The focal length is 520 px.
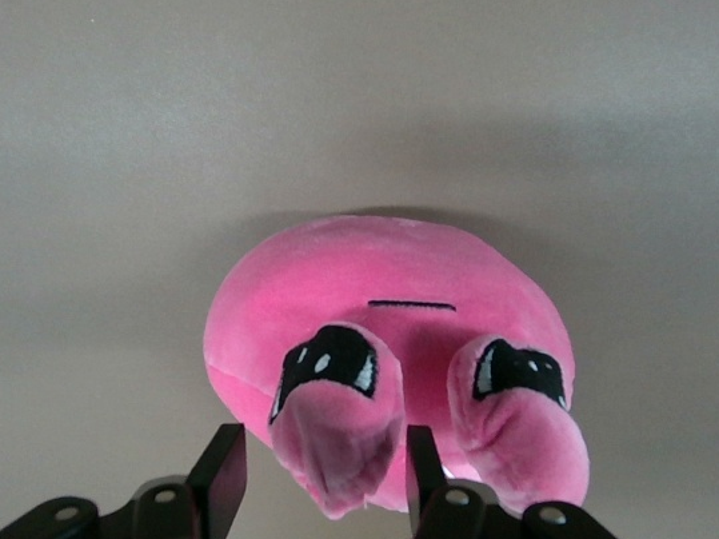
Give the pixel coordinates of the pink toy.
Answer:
(379, 296)

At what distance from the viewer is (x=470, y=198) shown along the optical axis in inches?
12.55

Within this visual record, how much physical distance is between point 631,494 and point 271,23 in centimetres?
40.2

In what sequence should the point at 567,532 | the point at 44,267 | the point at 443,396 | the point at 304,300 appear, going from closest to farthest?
1. the point at 567,532
2. the point at 443,396
3. the point at 304,300
4. the point at 44,267

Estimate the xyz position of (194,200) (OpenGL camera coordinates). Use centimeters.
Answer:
(-10.1, 4.2, -31.7)

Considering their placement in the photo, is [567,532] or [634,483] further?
[634,483]

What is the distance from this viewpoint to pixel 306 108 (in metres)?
0.30

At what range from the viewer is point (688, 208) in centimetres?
32.2

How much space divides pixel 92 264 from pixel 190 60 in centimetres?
14.1

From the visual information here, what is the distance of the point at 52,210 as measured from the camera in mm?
317

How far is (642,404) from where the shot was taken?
1.172 feet

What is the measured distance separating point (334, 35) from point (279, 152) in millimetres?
73

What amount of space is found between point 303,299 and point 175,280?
153mm

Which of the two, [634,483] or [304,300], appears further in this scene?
[634,483]

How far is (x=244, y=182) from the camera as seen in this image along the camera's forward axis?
31.4 centimetres

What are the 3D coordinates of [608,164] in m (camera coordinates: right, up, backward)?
(0.152, 0.064, -0.315)

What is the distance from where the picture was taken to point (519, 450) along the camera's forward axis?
0.504 feet

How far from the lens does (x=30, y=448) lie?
359mm
